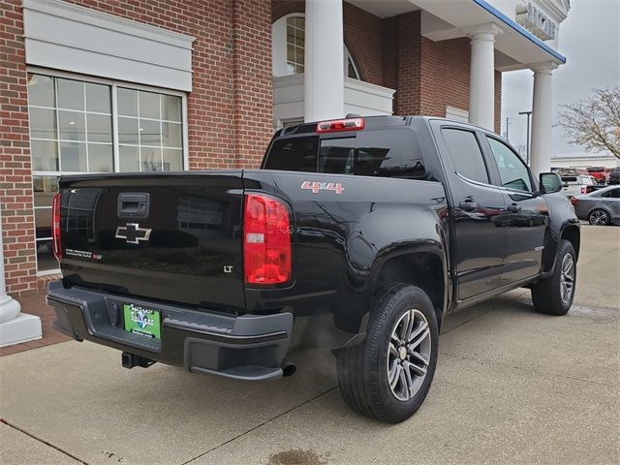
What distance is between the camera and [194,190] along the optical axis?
2.87 meters

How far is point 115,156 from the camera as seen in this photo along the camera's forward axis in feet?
24.3

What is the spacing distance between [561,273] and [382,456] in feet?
12.3

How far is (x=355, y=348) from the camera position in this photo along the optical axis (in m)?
3.20

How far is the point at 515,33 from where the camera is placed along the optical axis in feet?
44.4

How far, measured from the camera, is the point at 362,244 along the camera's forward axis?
3.10 meters

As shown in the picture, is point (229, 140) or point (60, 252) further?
point (229, 140)

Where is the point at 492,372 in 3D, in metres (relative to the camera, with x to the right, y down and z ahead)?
(1.36, 1.05, 4.28)

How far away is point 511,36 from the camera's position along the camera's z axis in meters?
13.9

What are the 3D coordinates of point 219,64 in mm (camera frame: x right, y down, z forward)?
(-1351, -2507, 8539)

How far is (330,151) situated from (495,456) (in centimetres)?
247

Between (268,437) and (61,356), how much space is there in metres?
2.27

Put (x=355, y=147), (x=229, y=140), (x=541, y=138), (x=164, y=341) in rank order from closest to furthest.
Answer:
(x=164, y=341), (x=355, y=147), (x=229, y=140), (x=541, y=138)

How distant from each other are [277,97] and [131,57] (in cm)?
405

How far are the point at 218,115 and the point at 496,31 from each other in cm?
731

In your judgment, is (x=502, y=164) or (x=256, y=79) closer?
(x=502, y=164)

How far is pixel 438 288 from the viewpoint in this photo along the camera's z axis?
3.93 metres

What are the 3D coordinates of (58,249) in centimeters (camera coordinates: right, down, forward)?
(-161, 11, 366)

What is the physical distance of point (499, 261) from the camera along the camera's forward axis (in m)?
4.73

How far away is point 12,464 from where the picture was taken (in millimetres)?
2982

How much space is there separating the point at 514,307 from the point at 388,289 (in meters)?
3.63

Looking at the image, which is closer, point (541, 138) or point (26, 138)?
point (26, 138)

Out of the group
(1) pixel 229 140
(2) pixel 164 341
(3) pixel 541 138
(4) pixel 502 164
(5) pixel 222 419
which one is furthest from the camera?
(3) pixel 541 138
